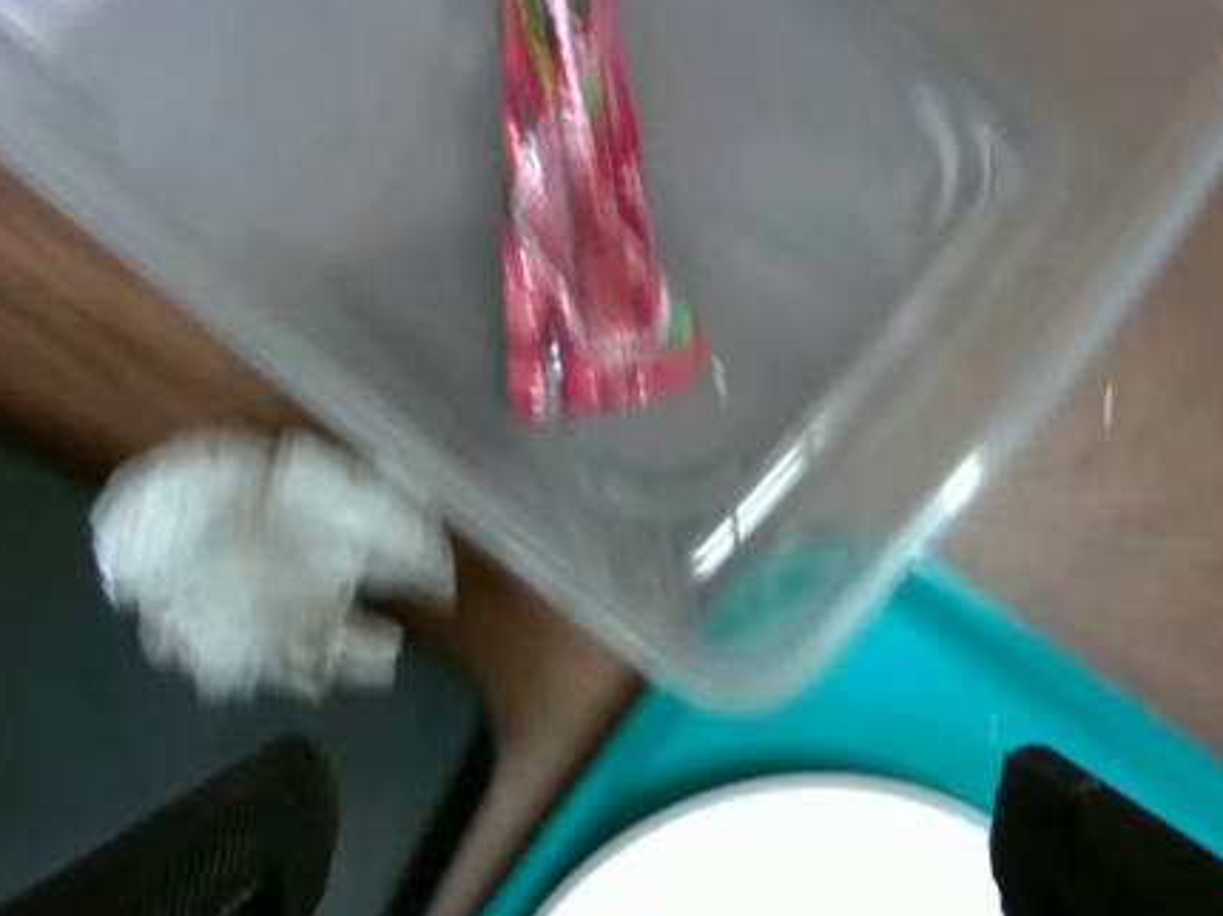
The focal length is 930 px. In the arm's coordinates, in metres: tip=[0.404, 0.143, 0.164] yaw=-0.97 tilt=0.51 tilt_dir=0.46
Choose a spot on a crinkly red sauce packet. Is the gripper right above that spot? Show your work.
Crinkly red sauce packet: pixel (604, 337)
Where the gripper would land: (616, 600)
Offset right in the image ≈ -0.005 m
Offset up in the image ≈ 0.070 m
Image right, in the arm's axes = (cos(yaw), sin(yaw)) = (cos(-0.97), sin(-0.97)) = (0.565, -0.825)
Image up, in the arm's axes = (-sin(yaw), cos(yaw)) = (0.825, 0.565)
Move = offset right × image right + offset up × image up = -0.005 × (0.565, -0.825) + 0.070 × (0.825, 0.565) = (0.055, 0.044) m
Goal = tip + move = (0.404, 0.143) + (0.055, 0.044) = (0.459, 0.187) m
Length of the move = √(0.055² + 0.044²) = 0.070 m
Lined up (within 0.02 m)? 0.070 ≥ 0.02, so no
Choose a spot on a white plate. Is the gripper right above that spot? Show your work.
White plate: pixel (800, 869)
Where the gripper would land: (616, 600)
Offset right in the image ≈ 0.052 m
Offset up in the image ≈ -0.073 m
Image right, in the arm's axes = (cos(yaw), sin(yaw)) = (cos(-0.97), sin(-0.97)) = (0.565, -0.825)
Image up, in the arm's axes = (-sin(yaw), cos(yaw)) = (0.825, 0.565)
Move = offset right × image right + offset up × image up = 0.052 × (0.565, -0.825) + (-0.073) × (0.825, 0.565) = (-0.031, -0.084) m
Goal = tip + move = (0.404, 0.143) + (-0.031, -0.084) = (0.373, 0.059) m
Length of the move = √((-0.031)² + (-0.084)²) = 0.090 m
Lined up (within 0.02 m)? 0.090 ≥ 0.02, so no
